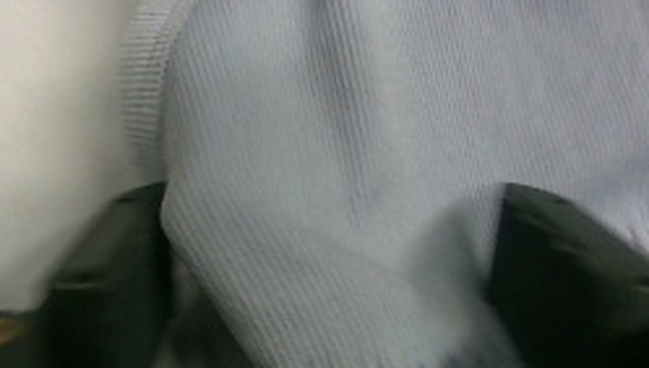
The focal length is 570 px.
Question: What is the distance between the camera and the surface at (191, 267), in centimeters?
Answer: about 8.9 centimeters

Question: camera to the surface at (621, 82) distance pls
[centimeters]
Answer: about 19.7 centimeters

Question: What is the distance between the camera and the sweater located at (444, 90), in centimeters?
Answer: about 16.8 centimeters

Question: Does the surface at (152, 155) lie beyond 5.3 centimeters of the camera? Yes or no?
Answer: yes

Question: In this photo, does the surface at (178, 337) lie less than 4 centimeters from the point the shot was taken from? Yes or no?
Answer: no

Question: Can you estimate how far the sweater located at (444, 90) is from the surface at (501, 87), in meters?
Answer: about 0.022 meters

